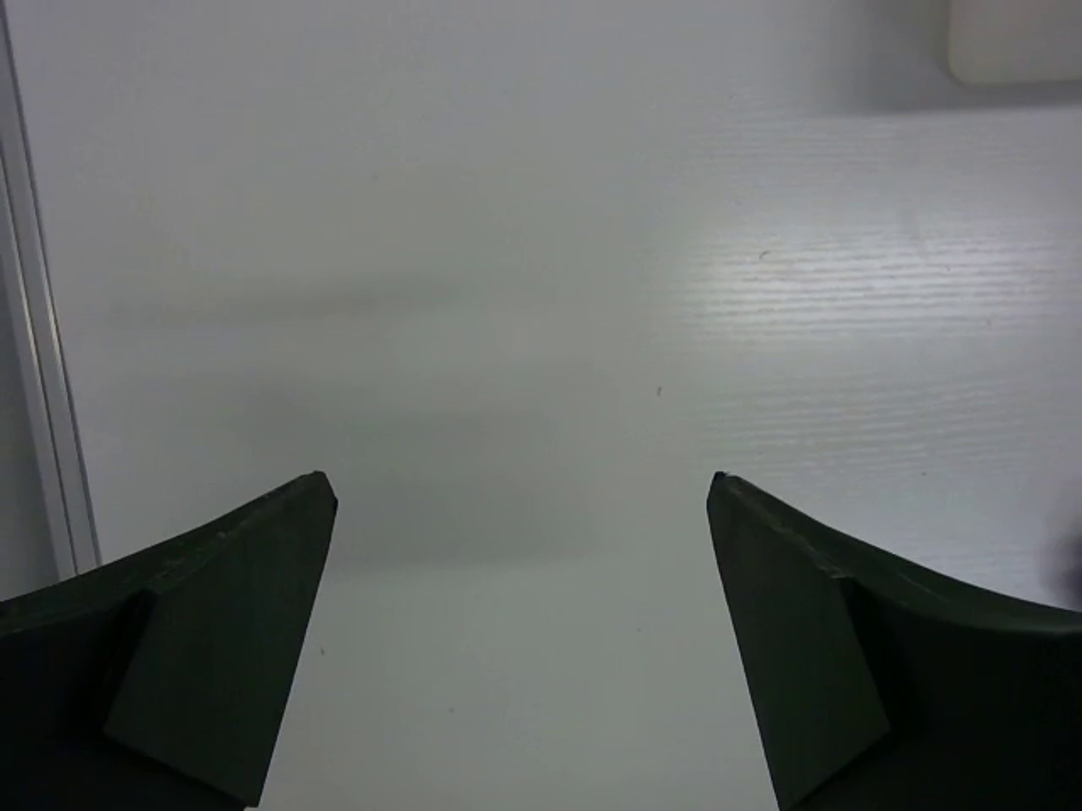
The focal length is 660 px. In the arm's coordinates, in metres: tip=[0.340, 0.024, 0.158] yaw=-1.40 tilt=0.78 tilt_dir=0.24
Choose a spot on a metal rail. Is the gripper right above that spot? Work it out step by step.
Metal rail: pixel (43, 374)
Going straight down, the gripper lands at: (557, 416)
Gap right in the picture ≈ -0.248 m
Gap up in the picture ≈ 0.022 m
Picture right, in the arm's axes = (cos(yaw), sin(yaw)) = (cos(-1.40), sin(-1.40)) = (0.170, -0.985)
Picture up, in the arm's axes = (-sin(yaw), cos(yaw)) = (0.985, 0.170)
Move = gap right * picture right + gap up * picture up = -0.248 * (0.170, -0.985) + 0.022 * (0.985, 0.170) = (-0.020, 0.248) m
Target = tip + move = (0.340, 0.024) + (-0.020, 0.248) = (0.320, 0.272) m
Length of the move = sqrt((-0.020)^2 + 0.248^2) = 0.249 m
Lined up (within 0.02 m)? 0.249 >= 0.02, so no
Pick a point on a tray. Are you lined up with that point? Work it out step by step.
Tray: pixel (1015, 41)
Going straight down, the gripper lands at: (557, 416)
Gap right in the picture ≈ 0.186 m
Gap up in the picture ≈ 0.152 m
Picture right, in the arm's axes = (cos(yaw), sin(yaw)) = (cos(-1.40), sin(-1.40)) = (0.170, -0.985)
Picture up, in the arm's axes = (-sin(yaw), cos(yaw)) = (0.985, 0.170)
Move = gap right * picture right + gap up * picture up = 0.186 * (0.170, -0.985) + 0.152 * (0.985, 0.170) = (0.181, -0.157) m
Target = tip + move = (0.340, 0.024) + (0.181, -0.157) = (0.521, -0.133) m
Length of the move = sqrt(0.181^2 + (-0.157)^2) = 0.240 m
Lined up (within 0.02 m)? 0.240 >= 0.02, so no
